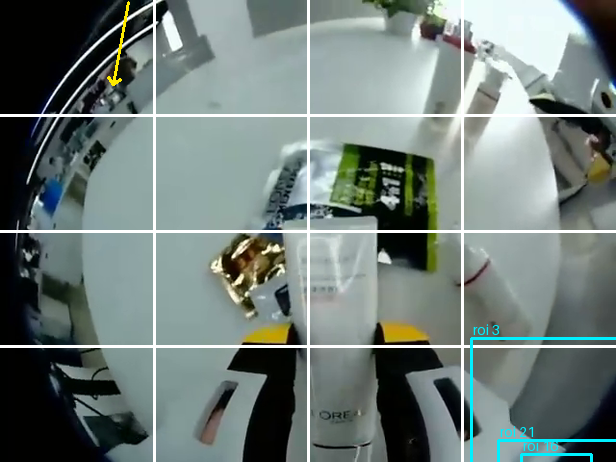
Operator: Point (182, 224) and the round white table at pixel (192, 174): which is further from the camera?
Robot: the round white table at pixel (192, 174)
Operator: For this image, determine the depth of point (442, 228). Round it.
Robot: 16 cm
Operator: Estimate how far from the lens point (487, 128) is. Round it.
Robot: 21 cm
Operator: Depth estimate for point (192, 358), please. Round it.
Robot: 13 cm
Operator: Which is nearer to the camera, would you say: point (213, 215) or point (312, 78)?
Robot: point (213, 215)
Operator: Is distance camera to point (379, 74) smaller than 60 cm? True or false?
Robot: true
